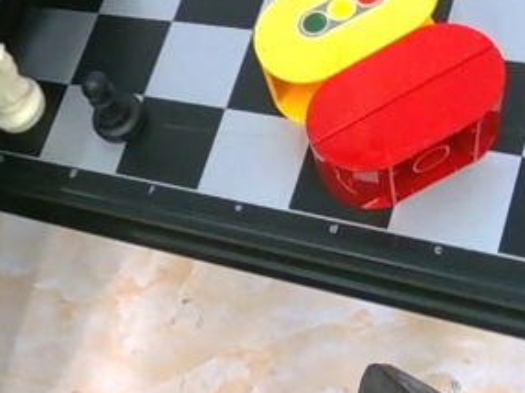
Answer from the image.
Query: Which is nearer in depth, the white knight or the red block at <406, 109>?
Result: red block
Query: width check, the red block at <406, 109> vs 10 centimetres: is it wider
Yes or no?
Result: no
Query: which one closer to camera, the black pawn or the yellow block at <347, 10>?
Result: yellow block
